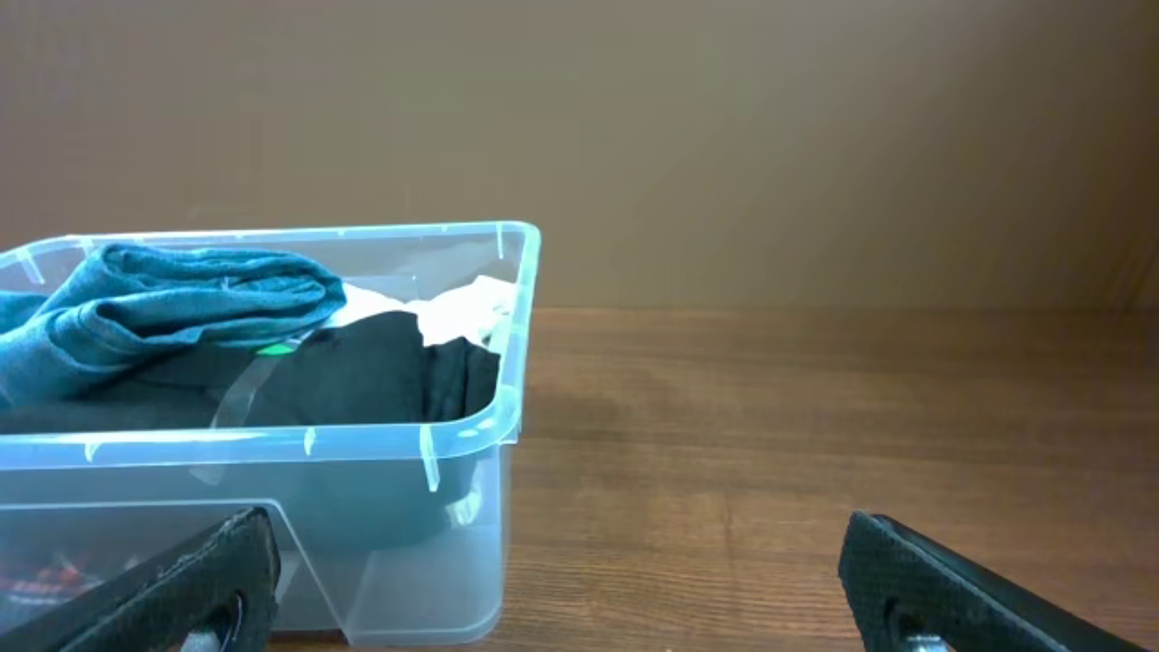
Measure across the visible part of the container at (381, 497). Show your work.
Actual size: about 18.3 cm
Opposite edges: (44, 433), (518, 433)
Size in pixels = 518 - 44 = 474 px
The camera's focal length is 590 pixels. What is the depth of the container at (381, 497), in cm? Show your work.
Depth = focal length * actual size / size in pixels = 590 * 18.3 / 474 = 22.8 cm
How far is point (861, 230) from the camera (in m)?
0.580
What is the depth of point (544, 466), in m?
0.400
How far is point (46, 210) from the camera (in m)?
0.628
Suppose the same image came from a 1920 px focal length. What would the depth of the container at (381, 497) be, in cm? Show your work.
Depth = focal length * actual size / size in pixels = 1920 * 18.3 / 474 = 74.1 cm
